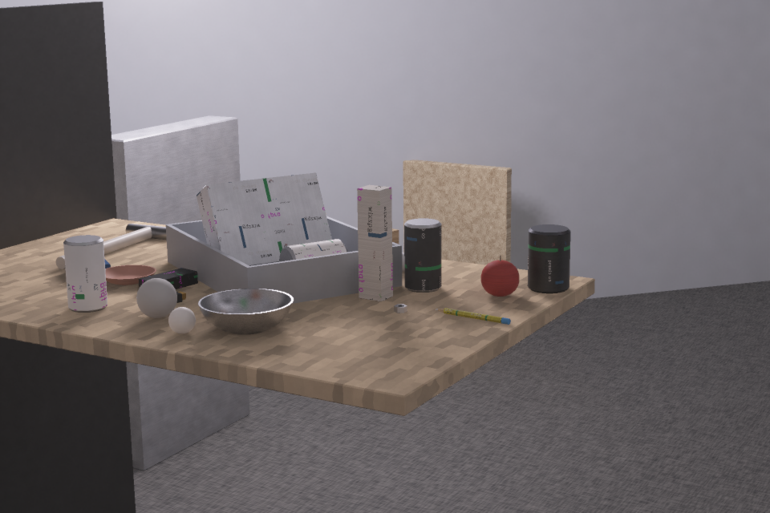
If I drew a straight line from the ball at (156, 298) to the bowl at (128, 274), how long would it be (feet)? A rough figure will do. 1 ft
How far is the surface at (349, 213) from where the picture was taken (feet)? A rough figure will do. 16 ft
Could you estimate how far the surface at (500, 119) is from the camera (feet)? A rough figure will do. 17 ft
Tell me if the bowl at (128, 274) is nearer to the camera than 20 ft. yes
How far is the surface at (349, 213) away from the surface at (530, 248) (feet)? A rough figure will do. 9 ft
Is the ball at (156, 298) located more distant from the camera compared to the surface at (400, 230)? no
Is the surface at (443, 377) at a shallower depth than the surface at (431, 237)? yes
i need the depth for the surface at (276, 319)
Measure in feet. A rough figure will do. 7 ft
